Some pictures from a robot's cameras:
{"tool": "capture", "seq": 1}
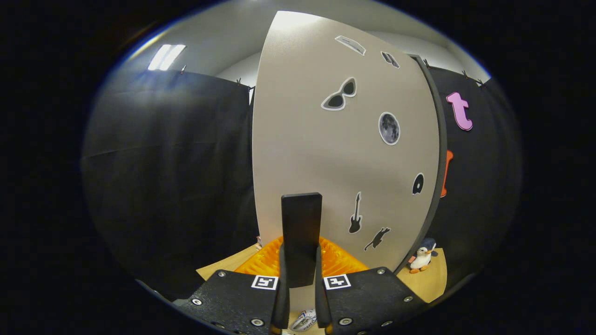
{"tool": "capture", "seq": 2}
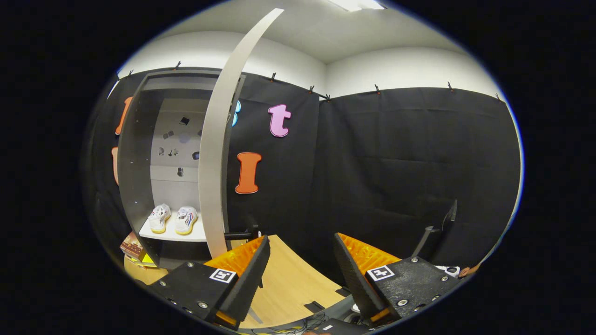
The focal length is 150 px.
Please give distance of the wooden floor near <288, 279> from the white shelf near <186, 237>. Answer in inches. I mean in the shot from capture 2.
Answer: They're about 17.8 in apart.
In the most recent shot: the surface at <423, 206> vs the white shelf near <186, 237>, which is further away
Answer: Probably the surface at <423, 206>.
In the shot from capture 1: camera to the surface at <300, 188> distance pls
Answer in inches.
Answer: Somewhere near 5.3 in.
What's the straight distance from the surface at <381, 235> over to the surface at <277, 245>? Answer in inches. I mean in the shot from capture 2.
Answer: Around 25.1 in.
